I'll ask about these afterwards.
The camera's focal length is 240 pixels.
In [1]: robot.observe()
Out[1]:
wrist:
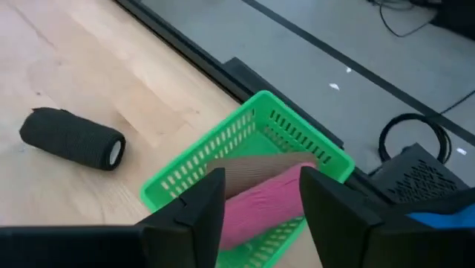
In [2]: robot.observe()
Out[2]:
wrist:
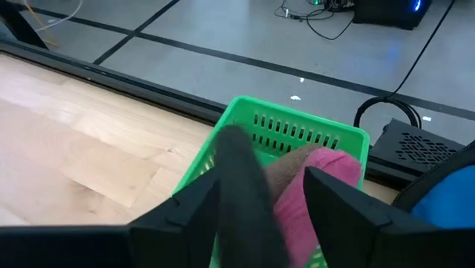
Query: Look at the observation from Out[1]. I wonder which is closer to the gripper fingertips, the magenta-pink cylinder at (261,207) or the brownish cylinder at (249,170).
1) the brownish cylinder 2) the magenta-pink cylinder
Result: 2
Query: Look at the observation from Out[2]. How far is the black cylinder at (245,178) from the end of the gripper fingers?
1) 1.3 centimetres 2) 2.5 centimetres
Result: 2
